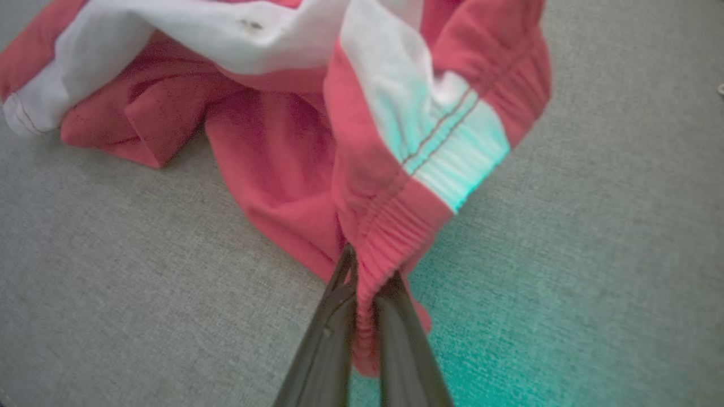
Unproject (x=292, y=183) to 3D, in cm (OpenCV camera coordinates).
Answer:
(-2.8, -1.7, 11.2)

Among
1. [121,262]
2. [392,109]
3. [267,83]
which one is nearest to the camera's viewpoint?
[392,109]

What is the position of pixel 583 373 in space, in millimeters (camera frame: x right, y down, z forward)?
(74, 50, 91)

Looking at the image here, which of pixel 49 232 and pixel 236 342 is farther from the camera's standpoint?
pixel 49 232

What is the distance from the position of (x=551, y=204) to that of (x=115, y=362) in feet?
0.619

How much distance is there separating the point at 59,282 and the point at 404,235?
161 mm

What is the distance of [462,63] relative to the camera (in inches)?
2.34

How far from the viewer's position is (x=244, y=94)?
127mm

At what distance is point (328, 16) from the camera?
0.259 feet

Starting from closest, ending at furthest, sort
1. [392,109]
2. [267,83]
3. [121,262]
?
[392,109] → [267,83] → [121,262]

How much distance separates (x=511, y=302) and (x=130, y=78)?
169mm

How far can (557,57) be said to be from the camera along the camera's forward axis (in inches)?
5.83

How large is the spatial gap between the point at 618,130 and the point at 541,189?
55 millimetres

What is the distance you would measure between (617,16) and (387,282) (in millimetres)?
232

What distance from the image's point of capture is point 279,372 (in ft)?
0.328

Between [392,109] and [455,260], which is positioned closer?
[392,109]

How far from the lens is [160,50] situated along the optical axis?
103 mm

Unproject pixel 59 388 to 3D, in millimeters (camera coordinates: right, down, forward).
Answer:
(-129, 69, 110)

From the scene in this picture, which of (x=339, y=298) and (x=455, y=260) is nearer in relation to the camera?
(x=339, y=298)

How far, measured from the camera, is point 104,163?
0.461 feet

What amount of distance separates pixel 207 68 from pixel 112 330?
4.59 inches

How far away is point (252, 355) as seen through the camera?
0.103 metres

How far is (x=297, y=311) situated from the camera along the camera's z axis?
10.6 centimetres
